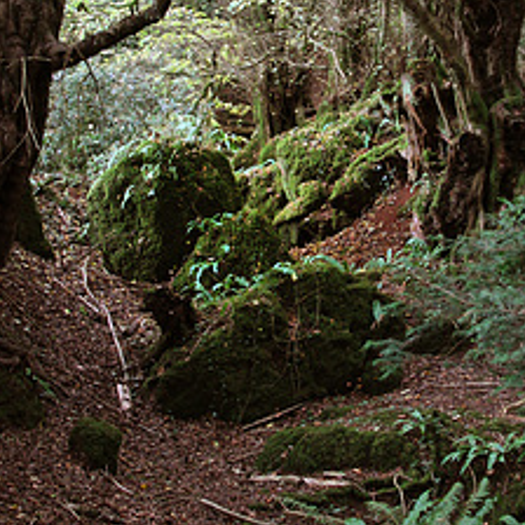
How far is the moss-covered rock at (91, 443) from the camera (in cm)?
519.1
